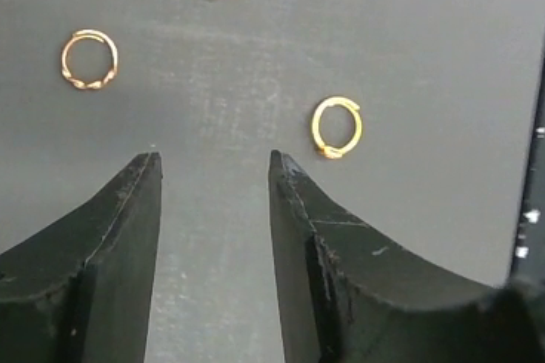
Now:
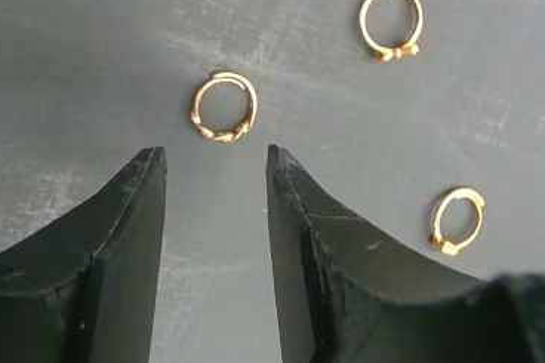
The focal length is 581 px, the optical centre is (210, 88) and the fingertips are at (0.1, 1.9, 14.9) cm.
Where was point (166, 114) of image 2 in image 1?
[42, 75]
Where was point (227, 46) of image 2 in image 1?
[81, 9]
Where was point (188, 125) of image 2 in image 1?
[62, 80]
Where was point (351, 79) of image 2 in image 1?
[198, 17]
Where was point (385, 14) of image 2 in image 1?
out of view
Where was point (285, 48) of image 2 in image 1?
[131, 1]
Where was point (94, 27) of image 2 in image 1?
out of view
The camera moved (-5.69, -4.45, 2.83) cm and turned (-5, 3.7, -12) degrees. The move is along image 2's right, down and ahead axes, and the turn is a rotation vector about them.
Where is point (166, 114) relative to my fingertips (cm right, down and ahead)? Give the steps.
In image 1: (42, 75)
Lens distortion: small
With the camera's turn undone = (42, 75) rotated by (5, -3.7, 12) degrees = (11, -16)
Disparity in x = 11 − 166 = -155 px
Pixels from centre = 11 − 210 = -199 px
Depth = (focal length × move right − pixels from centre × move ahead) ÷ disparity = (581 × (-5.69) − (-199) × 2.83) ÷ (-155) = (-3305.89 − (-563.17)) ÷ (-155) = -2742.72 ÷ (-155) = 17.7 cm
Right of the camera = (x − centre x) × depth ÷ focal length = (166 − 210) × 17.7 ÷ 581 = -1.3 cm
Down from the camera = (y − centre y) × depth ÷ focal length = (114 − 88) × 17.7 ÷ 581 = 0.8 cm
From the fingertips = (right, down, depth) − fingertips = (-1.3, 0.8, 17.7) − (0.1, 1.9, 14.9) = (-1.4, -1.1, 2.8) cm
Is that point where the fingertips would close? no
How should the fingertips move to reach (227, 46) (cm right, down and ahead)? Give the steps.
In image 1: (81, 9)
Lens distortion: small
With the camera's turn undone = (81, 9) rotated by (5, -3.7, 12) degrees = (64, -75)
Disparity in x = 64 − 227 = -163 px
Pixels from centre = 64 − 210 = -146 px
Depth = (focal length × move right − pixels from centre × move ahead) ÷ disparity = (581 × (-5.69) − (-146) × 2.83) ÷ (-163) = (-3305.89 − (-413.18)) ÷ (-163) = -2892.71 ÷ (-163) = 17.7 cm
Right of the camera = (x − centre x) × depth ÷ focal length = (227 − 210) × 17.7 ÷ 581 = 0.5 cm
Down from the camera = (y − centre y) × depth ÷ focal length = (46 − 88) × 17.7 ÷ 581 = -1.3 cm
From the fingertips = (right, down, depth) − fingertips = (0.5, -1.3, 17.7) − (0.1, 1.9, 14.9) = (0.4, -3.2, 2.8) cm
Is that point where the fingertips would close? no
